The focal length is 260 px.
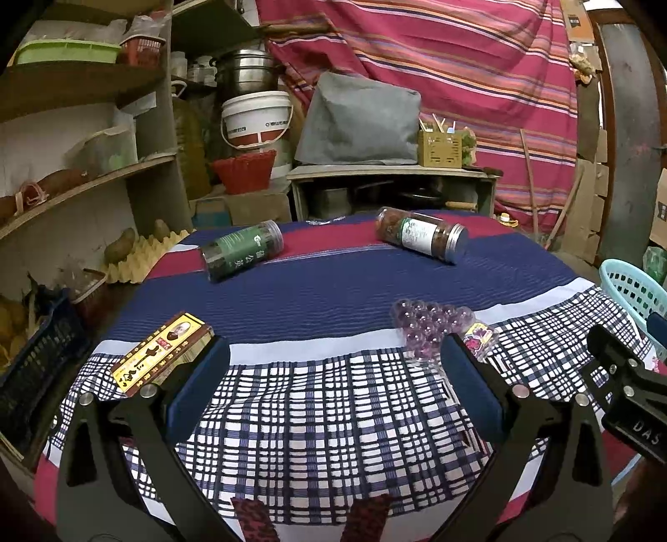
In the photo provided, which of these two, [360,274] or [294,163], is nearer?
[360,274]

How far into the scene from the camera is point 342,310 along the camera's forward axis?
282 mm

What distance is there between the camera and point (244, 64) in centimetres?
74.4

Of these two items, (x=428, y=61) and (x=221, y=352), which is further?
(x=428, y=61)

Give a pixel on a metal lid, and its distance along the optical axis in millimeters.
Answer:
[456,244], 323 millimeters

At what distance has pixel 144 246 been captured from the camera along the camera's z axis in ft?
2.216

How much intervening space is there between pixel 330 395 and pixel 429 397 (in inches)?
3.08

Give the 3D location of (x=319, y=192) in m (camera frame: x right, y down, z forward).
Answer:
(-0.055, -0.276, 0.943)

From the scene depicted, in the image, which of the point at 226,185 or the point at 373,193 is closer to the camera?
the point at 226,185

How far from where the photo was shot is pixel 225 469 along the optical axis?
0.414 feet

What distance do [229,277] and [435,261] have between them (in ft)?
1.006

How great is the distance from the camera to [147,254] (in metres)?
0.622

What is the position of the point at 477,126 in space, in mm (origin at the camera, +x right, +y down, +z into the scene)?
(742, -717, 1039)

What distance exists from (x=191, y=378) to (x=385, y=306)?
0.772 feet

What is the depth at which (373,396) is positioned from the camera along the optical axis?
0.181 metres

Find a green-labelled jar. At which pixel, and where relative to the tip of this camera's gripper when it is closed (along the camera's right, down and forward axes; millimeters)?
(241, 250), offset (-136, -57, 231)

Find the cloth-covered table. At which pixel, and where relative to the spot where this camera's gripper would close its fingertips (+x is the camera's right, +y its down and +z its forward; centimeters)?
(317, 300), offset (-1.9, 0.6, 17.3)

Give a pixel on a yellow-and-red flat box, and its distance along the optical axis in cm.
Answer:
(163, 352), 20.3 cm

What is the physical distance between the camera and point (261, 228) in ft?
1.287

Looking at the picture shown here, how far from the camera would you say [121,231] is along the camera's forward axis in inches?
26.37

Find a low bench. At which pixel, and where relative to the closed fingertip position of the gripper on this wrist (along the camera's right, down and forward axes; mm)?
[375, 169], offset (134, -344, 655)

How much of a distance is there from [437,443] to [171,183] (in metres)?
0.890
